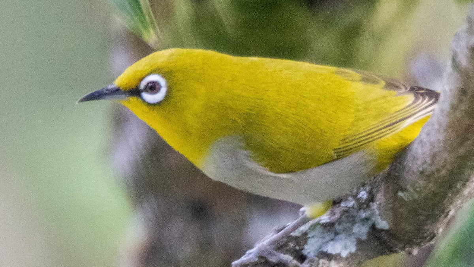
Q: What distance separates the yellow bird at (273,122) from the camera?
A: about 13.3 centimetres
